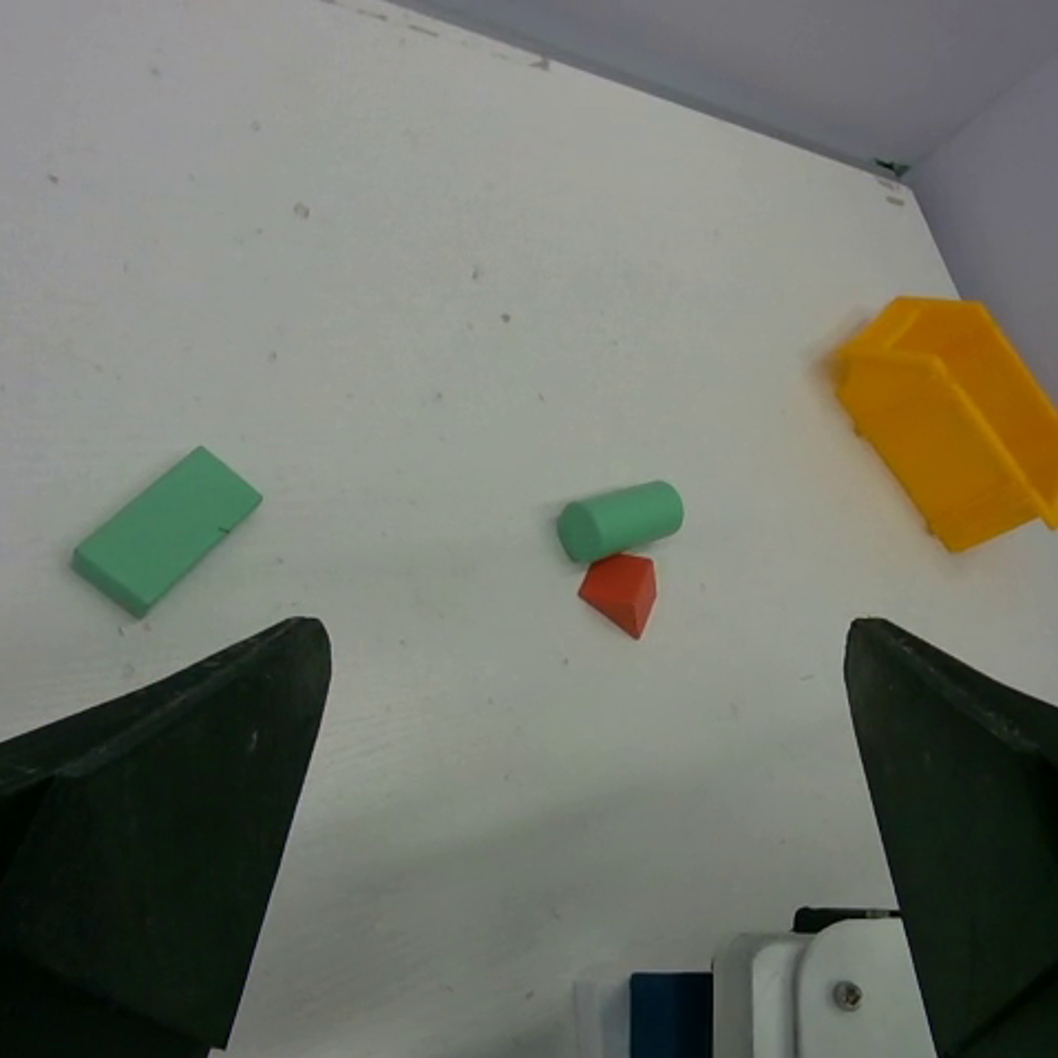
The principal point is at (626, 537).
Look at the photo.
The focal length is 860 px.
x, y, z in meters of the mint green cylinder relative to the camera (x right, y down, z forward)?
(-0.003, -0.008, 0.405)
